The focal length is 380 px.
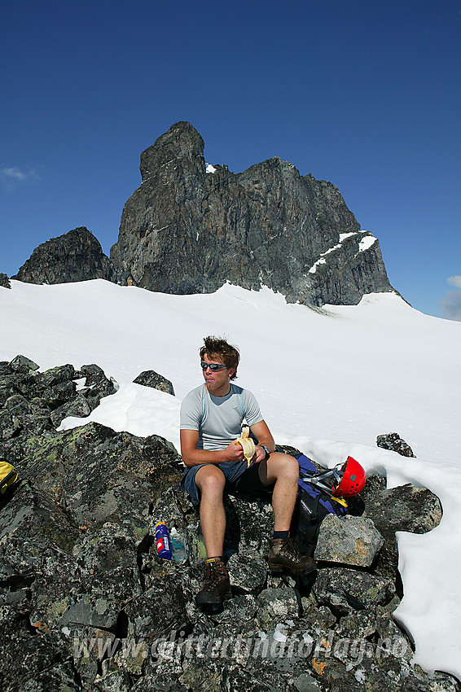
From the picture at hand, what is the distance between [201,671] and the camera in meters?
2.50

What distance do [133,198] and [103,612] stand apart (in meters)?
67.3

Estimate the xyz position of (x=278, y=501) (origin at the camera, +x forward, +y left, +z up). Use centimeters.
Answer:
(334, -42, -137)

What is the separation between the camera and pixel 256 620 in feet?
9.23

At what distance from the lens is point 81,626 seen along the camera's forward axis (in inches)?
105

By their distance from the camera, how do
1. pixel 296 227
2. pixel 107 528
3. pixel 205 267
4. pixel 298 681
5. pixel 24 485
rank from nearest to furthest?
1. pixel 298 681
2. pixel 107 528
3. pixel 24 485
4. pixel 205 267
5. pixel 296 227

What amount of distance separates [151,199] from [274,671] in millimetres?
63731

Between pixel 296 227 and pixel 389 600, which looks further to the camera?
pixel 296 227

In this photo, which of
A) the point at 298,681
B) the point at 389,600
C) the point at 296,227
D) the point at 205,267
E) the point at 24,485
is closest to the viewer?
the point at 298,681

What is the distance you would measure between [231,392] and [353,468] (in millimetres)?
1441

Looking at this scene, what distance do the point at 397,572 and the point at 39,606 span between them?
9.38 ft

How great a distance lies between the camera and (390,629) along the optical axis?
2.72 meters

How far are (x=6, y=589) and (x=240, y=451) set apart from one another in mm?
2144

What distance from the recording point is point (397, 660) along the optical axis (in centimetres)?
256

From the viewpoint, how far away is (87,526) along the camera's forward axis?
3947 mm

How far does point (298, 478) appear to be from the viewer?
3.54m

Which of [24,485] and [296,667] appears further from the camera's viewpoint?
[24,485]

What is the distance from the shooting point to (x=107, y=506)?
399cm

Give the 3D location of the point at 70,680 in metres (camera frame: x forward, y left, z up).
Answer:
(2.44, 1.03, -2.15)

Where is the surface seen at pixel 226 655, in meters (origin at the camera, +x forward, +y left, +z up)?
(2.60, 0.03, -2.12)

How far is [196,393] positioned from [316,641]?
2.18 m

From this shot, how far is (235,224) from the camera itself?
62.4 metres
